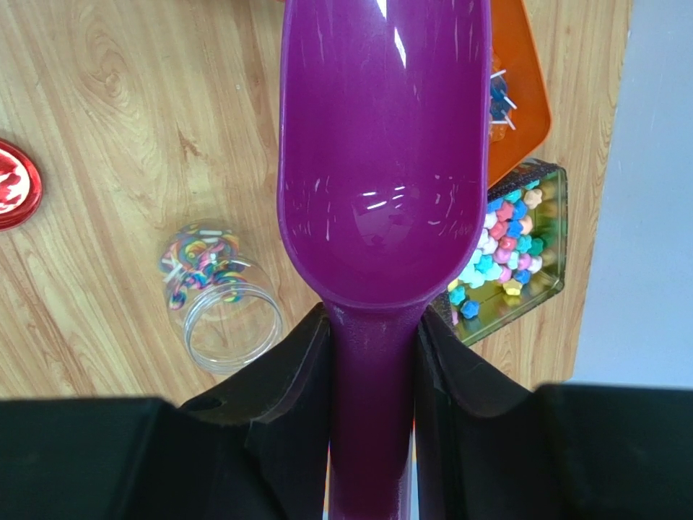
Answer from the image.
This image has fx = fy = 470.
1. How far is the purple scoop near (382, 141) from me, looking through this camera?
approximately 111 mm
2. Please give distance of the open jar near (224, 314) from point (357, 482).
approximately 212 mm
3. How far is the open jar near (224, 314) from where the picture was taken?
approximately 318 mm
